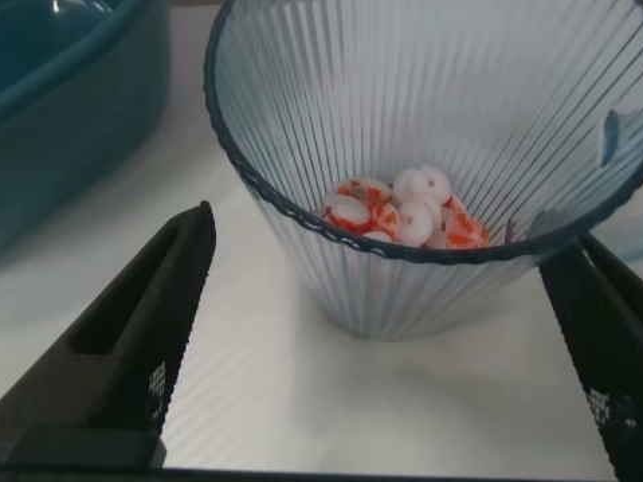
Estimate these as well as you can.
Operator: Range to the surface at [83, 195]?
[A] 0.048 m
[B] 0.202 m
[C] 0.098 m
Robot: [B]
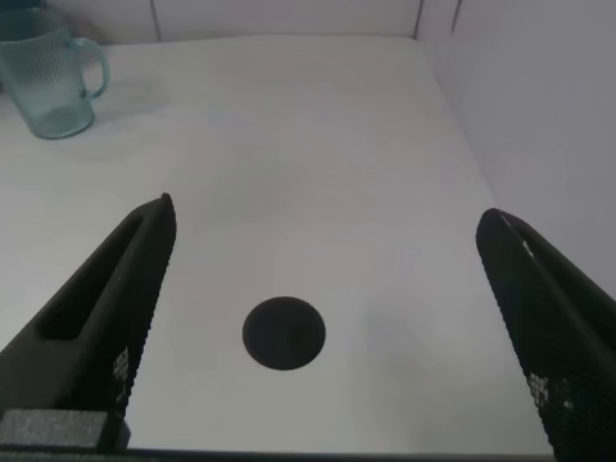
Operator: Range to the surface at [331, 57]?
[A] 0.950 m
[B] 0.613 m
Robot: [B]
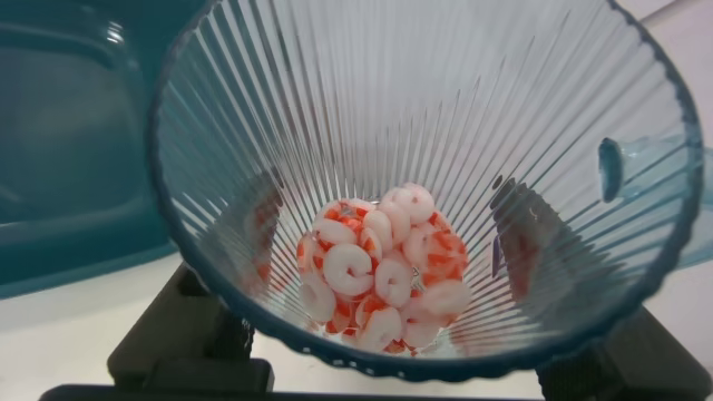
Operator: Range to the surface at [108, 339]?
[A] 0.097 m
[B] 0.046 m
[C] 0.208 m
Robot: [C]
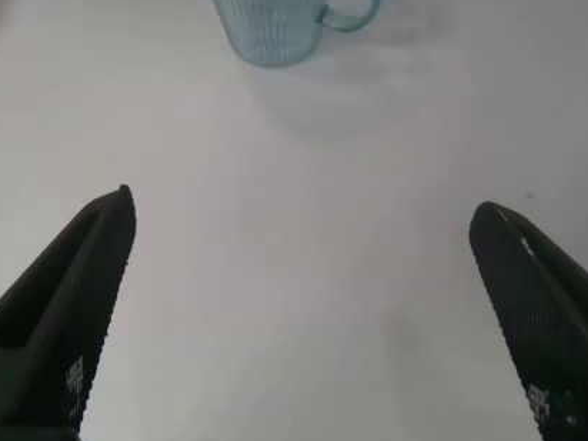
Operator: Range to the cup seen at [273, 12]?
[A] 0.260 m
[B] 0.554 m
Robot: [A]
